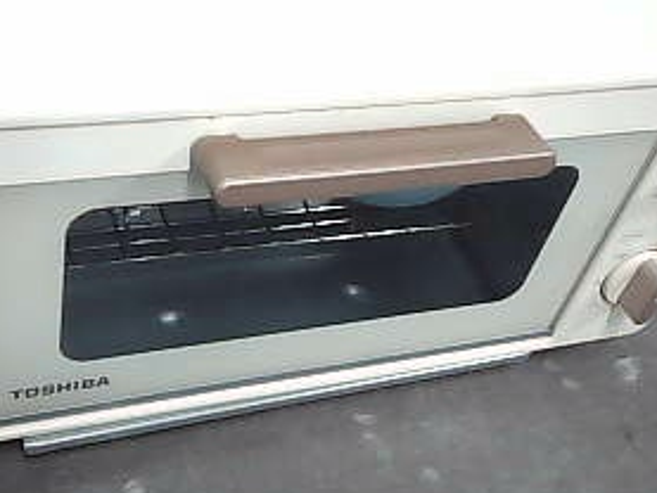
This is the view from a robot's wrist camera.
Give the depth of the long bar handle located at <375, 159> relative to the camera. 38.5 cm
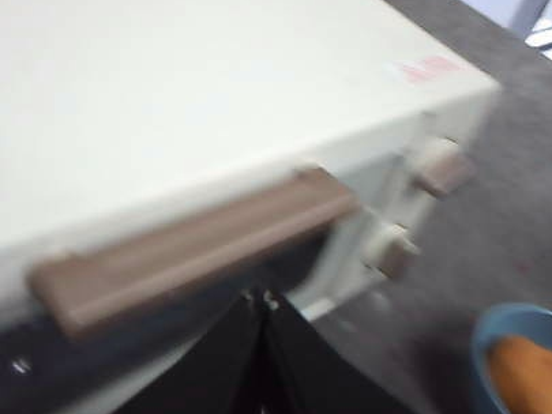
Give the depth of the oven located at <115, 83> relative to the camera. 27.2 cm
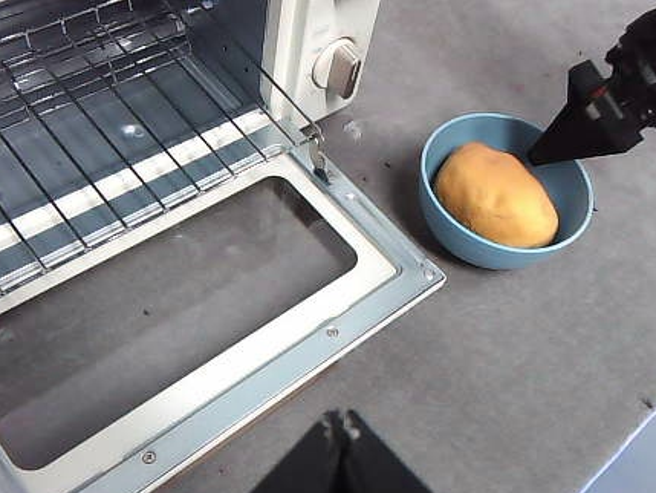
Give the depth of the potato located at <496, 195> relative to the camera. 46.3 cm
